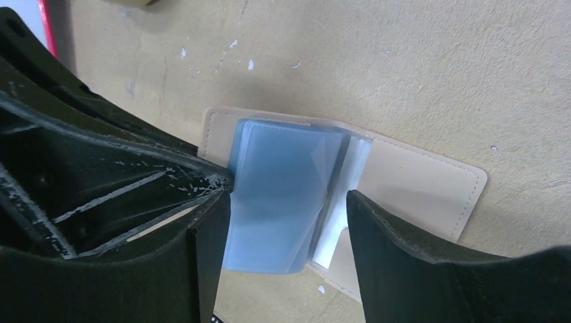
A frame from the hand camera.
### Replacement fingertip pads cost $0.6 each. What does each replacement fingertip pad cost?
$0.6

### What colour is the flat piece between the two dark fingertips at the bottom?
Light blue

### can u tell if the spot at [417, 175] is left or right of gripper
right

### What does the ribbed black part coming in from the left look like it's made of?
Black plastic or rubber

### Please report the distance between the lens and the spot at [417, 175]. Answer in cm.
15.7

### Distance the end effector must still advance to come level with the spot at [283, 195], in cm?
0.5

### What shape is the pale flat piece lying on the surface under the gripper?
It's a flat rectangle with rounded corners.

